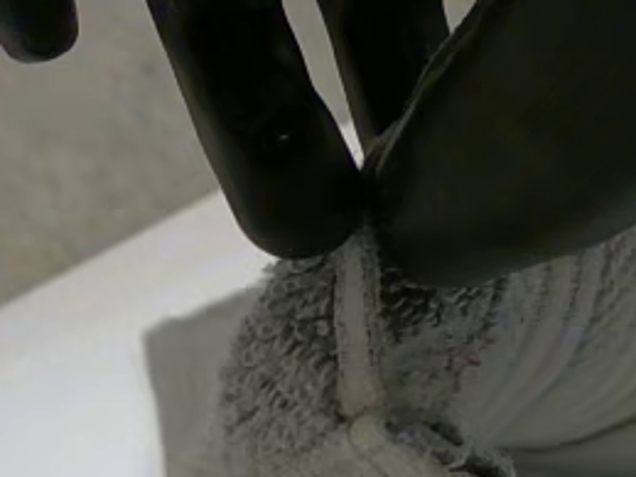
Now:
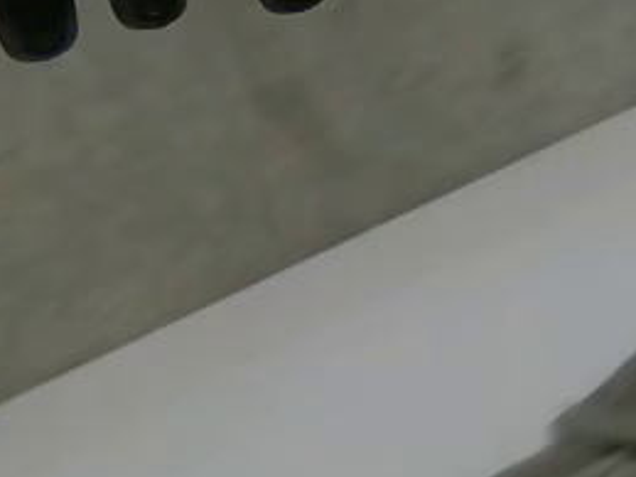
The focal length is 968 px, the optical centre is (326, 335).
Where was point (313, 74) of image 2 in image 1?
out of view
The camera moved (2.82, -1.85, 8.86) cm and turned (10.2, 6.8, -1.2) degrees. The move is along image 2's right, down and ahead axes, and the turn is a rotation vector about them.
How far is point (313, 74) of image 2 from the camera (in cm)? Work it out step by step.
Same point in image 1: out of view, so can't triangulate
Depth ≈ 66.9 cm
